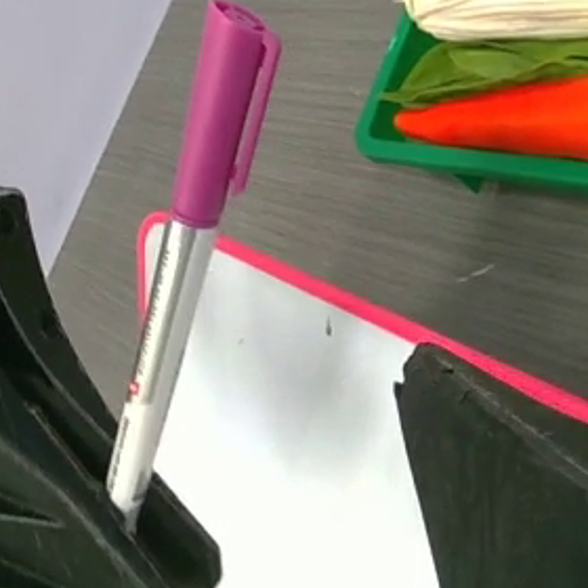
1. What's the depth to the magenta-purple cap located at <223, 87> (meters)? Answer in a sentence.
The magenta-purple cap located at <223, 87> lies at roughly 0.150m from the camera.
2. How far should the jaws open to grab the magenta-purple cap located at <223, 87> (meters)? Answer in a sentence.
From the image, the width of the magenta-purple cap located at <223, 87> is estimated at 0.014m.
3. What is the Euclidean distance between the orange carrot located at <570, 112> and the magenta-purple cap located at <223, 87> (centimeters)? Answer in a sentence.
Measured point to point, the orange carrot located at <570, 112> and the magenta-purple cap located at <223, 87> are 28.7cm apart.
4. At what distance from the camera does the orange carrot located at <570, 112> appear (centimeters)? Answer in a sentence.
The camera is separated from the orange carrot located at <570, 112> by 37.6cm.
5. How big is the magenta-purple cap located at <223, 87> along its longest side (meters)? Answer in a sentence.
In real life, the magenta-purple cap located at <223, 87> is about 0.042m long.
